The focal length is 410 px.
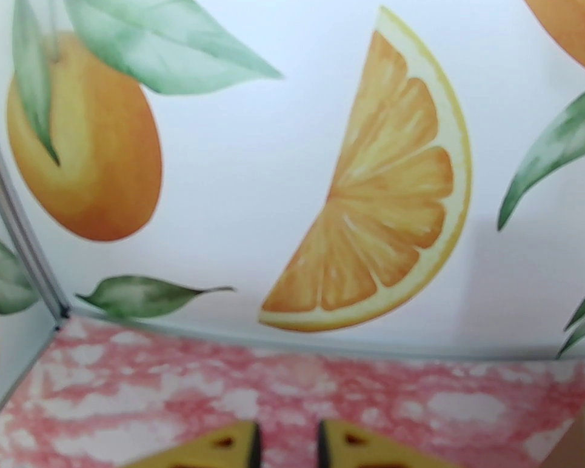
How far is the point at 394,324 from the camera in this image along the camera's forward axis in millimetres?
433

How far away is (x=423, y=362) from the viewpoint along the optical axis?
1.371ft

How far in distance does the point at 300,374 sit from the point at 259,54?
331 mm

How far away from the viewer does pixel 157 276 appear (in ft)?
1.64

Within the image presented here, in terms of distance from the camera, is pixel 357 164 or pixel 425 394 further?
pixel 425 394

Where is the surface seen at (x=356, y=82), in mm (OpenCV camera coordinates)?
(52, -121, 306)

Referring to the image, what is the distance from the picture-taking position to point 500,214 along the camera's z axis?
32.9cm

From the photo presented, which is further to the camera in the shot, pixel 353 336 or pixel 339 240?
pixel 353 336

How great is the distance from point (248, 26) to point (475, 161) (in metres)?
0.22

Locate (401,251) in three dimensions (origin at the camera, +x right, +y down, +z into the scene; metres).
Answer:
(0.104, 0.017, 0.380)

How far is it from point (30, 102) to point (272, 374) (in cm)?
44.9

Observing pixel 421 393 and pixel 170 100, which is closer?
pixel 170 100

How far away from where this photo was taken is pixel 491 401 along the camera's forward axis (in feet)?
1.17

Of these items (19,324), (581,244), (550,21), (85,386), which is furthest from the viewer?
(19,324)

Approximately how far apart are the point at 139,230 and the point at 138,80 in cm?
18.7

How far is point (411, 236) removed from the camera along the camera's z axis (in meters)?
0.37

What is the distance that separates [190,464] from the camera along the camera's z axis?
69 mm

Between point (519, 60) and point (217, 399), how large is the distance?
44.2 cm

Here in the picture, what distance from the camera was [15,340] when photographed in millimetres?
525

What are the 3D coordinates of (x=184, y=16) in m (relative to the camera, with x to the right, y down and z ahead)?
(-0.095, -0.192, 0.308)

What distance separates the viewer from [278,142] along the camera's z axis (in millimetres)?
355

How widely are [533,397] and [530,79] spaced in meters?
0.32

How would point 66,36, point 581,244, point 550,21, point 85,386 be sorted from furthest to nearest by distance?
point 85,386 → point 66,36 → point 581,244 → point 550,21
